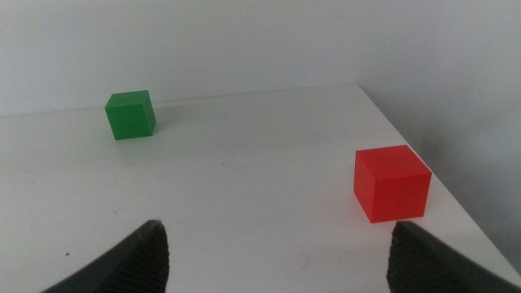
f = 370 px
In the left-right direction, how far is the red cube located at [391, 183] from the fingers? 10.6 centimetres right
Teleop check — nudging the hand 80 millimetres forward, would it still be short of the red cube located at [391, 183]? Yes
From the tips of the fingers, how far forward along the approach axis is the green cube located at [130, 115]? 38.9 centimetres
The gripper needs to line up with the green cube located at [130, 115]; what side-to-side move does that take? 18.5 centimetres left
